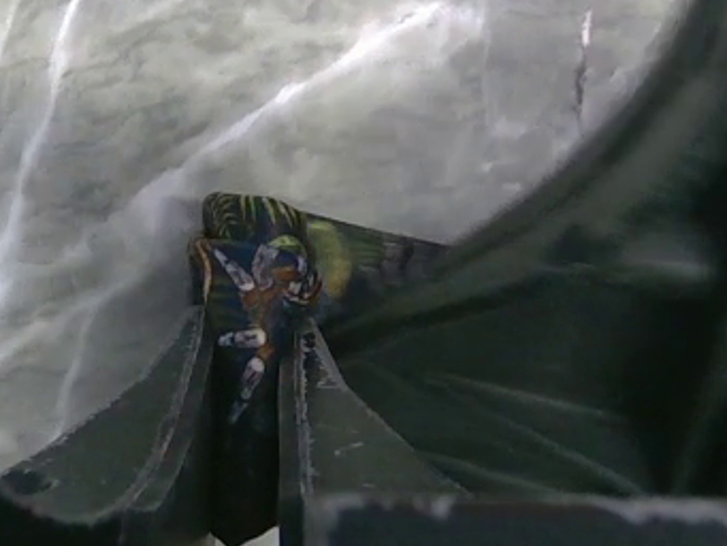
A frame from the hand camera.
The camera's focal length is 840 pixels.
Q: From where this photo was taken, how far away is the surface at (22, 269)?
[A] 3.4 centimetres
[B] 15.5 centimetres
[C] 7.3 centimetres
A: [B] 15.5 centimetres
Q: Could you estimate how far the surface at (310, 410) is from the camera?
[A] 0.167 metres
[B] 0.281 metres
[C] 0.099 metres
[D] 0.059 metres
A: [C] 0.099 metres
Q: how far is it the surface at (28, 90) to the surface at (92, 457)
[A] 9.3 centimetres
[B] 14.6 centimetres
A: [A] 9.3 centimetres
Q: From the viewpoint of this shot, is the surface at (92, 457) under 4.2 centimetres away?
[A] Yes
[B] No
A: [B] No
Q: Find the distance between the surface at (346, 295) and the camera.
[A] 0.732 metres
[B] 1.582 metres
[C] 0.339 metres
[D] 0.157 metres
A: [D] 0.157 metres
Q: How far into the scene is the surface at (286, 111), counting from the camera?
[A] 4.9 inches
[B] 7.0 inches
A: [B] 7.0 inches
